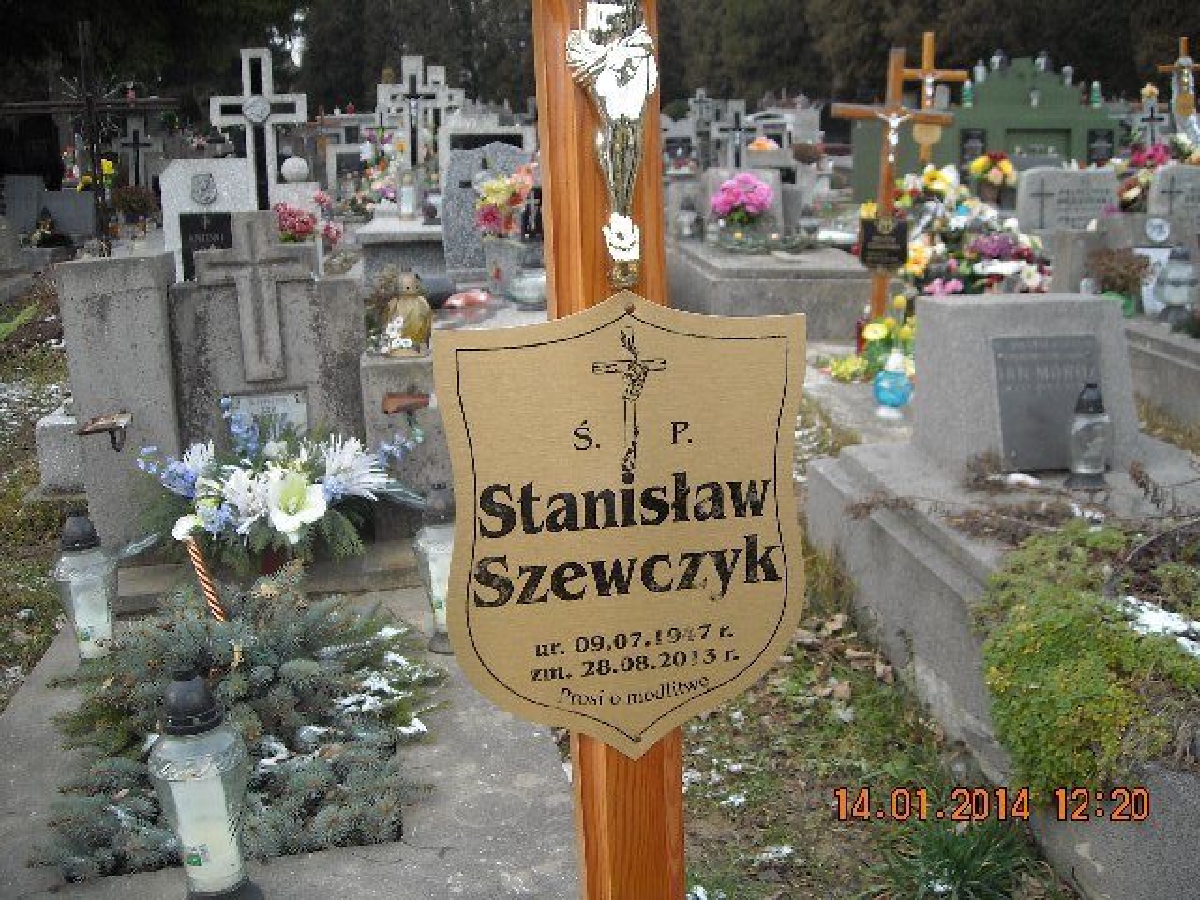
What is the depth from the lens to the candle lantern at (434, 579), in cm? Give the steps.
Opposite edges: (435, 482), (434, 653)
Actual size parallel to the image plane ≈ 31.5 cm
Size in the image = √((435 − 434)² + (653 − 482)²) = 171 px
Focal length ≈ 1210 px
Distance from the camera = focal length × actual size / size in the image = 1210 × 31.5 / 171 = 222.9 cm
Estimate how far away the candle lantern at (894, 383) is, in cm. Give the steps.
Opposite edges: (893, 347), (893, 418)
Actual size parallel to the image plane ≈ 28.4 cm
Size in the image = 418 − 347 = 71 px
Distance from the camera = focal length × actual size / size in the image = 1210 × 28.4 / 71 = 484.0 cm
